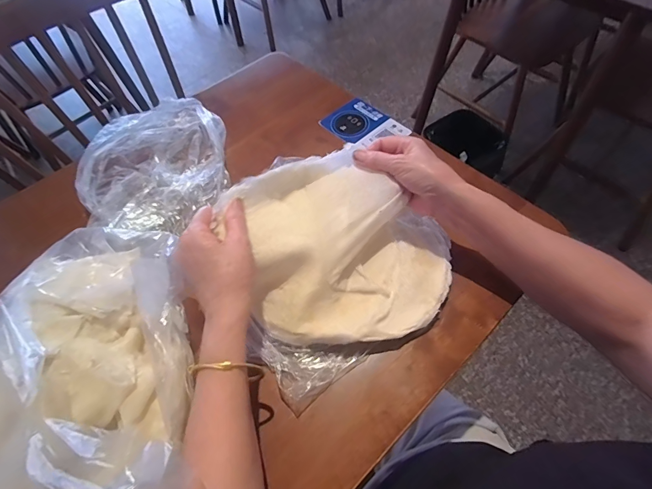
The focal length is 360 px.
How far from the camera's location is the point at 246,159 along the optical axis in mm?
561

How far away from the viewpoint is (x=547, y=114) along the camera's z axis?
5.306 ft

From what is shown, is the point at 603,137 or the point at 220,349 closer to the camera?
the point at 220,349

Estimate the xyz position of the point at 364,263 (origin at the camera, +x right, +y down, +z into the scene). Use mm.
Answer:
(44, 22, 415)

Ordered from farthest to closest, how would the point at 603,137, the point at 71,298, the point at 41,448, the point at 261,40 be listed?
the point at 261,40 > the point at 603,137 > the point at 71,298 > the point at 41,448

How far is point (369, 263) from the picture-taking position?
41.8cm

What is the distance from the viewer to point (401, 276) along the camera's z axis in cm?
41.8

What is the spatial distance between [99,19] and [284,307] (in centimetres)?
69.9

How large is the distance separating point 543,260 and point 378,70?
1.82 meters

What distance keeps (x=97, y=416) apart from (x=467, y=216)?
394 mm

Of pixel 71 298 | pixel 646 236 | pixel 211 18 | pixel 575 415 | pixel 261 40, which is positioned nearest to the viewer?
pixel 71 298

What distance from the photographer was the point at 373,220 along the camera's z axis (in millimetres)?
401

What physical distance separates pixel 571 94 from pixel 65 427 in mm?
2056

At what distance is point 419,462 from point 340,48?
2.10m

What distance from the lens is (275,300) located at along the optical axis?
39.6 cm

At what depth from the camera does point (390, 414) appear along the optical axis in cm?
35.5

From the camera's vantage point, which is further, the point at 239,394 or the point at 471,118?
the point at 471,118

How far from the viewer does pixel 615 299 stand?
1.095ft

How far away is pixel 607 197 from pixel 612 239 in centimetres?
15.7

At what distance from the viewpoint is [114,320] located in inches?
14.23

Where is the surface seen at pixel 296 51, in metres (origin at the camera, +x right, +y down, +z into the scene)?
(-0.176, -1.136, 2.136)

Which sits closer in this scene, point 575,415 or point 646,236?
point 575,415

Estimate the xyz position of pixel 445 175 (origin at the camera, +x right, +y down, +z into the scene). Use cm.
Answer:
(12.6, -7.3, 38.4)
